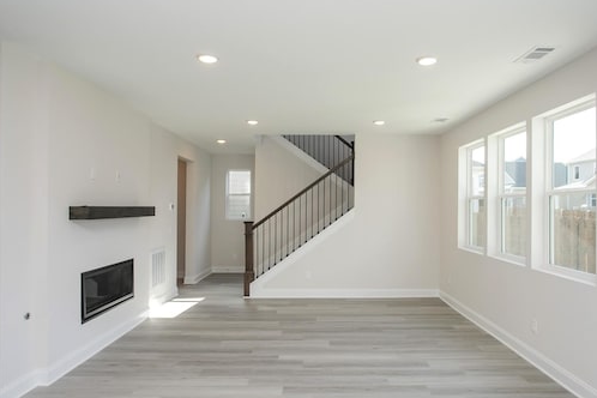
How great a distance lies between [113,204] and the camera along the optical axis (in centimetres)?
443

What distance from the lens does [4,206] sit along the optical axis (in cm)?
310

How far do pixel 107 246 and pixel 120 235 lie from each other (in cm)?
27

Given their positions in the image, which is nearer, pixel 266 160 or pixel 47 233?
pixel 47 233

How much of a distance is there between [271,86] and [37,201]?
7.36 feet

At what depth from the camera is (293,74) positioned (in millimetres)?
3595

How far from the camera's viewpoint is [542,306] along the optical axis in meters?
3.46

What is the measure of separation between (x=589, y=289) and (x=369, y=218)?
12.2 ft

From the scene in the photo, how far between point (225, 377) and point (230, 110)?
9.97 ft

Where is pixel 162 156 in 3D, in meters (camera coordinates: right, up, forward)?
(-2.03, 0.64, 6.17)

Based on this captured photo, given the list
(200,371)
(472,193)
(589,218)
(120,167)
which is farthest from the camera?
(472,193)

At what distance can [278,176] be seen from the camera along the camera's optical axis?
7.75m

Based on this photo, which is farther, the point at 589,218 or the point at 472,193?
the point at 472,193

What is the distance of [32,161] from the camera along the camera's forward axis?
11.1 ft

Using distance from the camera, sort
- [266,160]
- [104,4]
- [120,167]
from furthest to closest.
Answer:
1. [266,160]
2. [120,167]
3. [104,4]

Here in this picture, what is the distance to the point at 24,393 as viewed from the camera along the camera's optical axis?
3254 millimetres

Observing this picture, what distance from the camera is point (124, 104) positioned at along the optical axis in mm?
4712

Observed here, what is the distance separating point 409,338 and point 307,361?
128 centimetres

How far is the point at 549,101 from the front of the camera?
3.41m

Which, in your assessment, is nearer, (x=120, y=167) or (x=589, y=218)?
(x=589, y=218)

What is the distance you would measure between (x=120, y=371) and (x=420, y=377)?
265 cm

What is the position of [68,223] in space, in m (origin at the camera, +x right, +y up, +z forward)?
(-2.02, -0.22, 3.68)

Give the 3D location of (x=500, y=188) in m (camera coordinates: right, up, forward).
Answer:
(2.45, 0.12, 4.67)
